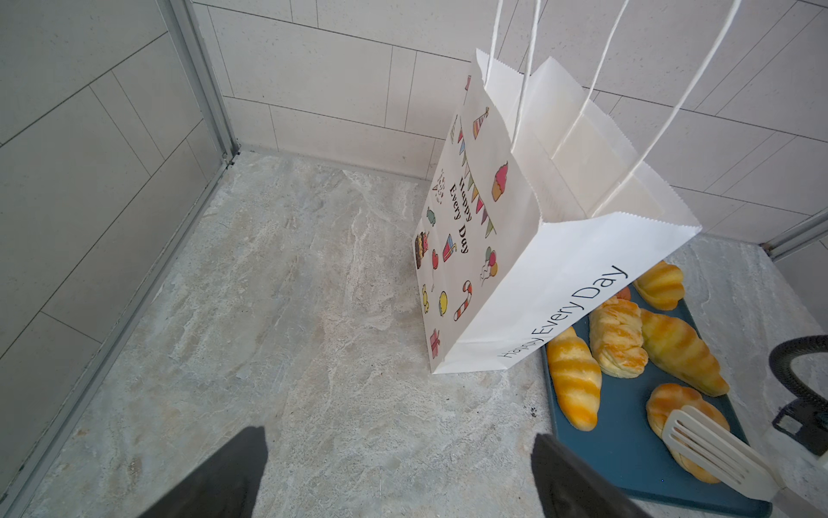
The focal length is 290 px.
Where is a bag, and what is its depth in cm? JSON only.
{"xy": [539, 216], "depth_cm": 16.6}
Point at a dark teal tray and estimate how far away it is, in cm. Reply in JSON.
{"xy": [622, 448], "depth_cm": 36.9}
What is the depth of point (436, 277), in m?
0.369
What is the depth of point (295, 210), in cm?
49.7
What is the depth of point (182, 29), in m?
0.424
